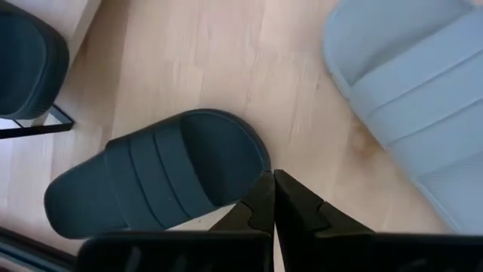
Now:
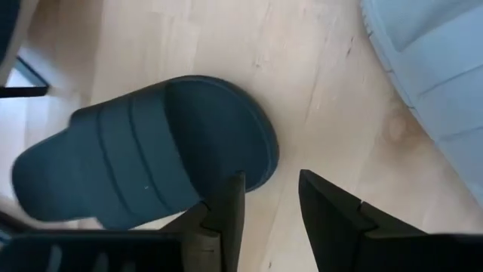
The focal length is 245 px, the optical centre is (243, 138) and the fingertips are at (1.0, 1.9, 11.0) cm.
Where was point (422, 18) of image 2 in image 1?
[364, 63]
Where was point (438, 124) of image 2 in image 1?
[384, 134]
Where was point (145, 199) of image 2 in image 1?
[169, 208]
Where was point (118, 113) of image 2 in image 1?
[144, 142]
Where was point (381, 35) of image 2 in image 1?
[338, 75]
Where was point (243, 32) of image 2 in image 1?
[237, 74]
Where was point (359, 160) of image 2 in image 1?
[333, 168]
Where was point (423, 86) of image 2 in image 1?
[370, 109]
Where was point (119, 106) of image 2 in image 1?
[145, 136]
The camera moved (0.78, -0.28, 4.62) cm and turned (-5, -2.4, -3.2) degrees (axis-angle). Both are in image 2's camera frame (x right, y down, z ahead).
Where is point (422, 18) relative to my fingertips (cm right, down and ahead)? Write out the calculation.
In image 1: (364, 63)
Lens distortion: small
Corrected for the turn = (364, 63) rotated by (5, 2.4, 3.2) degrees = (386, 45)
Parallax in x = 386 - 422 = -36 px
Pixels from centre = 386 - 243 = 143 px
Depth = (focal length × move right - pixels from centre × move ahead) / parallax = (245 × 0.78 - 143 × 4.62) / (-36) = (191.1 - 660.66) / (-36) = -469.56 / (-36) = 13.0 cm
Right of the camera ≈ 9.6 cm
Down from the camera ≈ -6.5 cm
From the fingertips = (right, down, depth) - fingertips = (9.6, -6.5, 13.0) - (1.0, 1.9, 11.0) = (8.6, -8.4, 2.0) cm
Between the fingers? no
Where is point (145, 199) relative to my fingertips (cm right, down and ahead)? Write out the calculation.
In image 1: (169, 208)
Lens distortion: small
Corrected for the turn = (169, 208) rotated by (5, 2.4, 3.2) degrees = (178, 181)
Parallax in x = 178 - 145 = 33 px
Pixels from centre = 178 - 243 = -65 px
Depth = (focal length × move right - pixels from centre × move ahead) / parallax = (245 × 0.78 - (-65) × 4.62) / 33 = (191.1 - (-300.3)) / 33 = 491.4 / 33 = 14.9 cm
Right of the camera = (x - centre x) × depth / focal length = (145 - 243) × 14.9 / 245 = -6.0 cm
Down from the camera = (y - centre y) × depth / focal length = (199 - 138) × 14.9 / 245 = 3.7 cm
From the fingertips = (right, down, depth) - fingertips = (-6.0, 3.7, 14.9) - (1.0, 1.9, 11.0) = (-7.0, 1.8, 3.9) cm
Between the fingers? no
